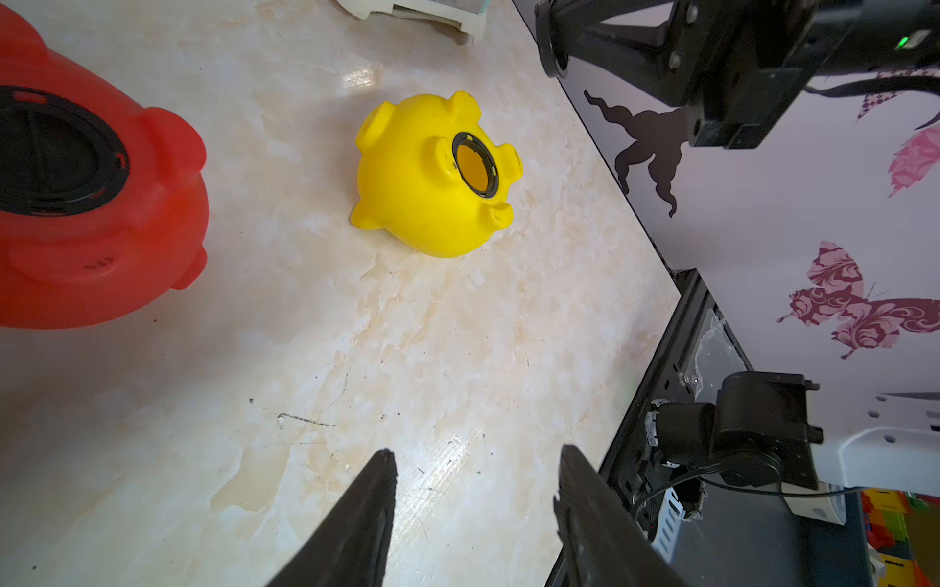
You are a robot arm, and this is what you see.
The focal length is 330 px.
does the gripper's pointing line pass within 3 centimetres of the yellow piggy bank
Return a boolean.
False
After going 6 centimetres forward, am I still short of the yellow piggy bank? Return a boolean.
True
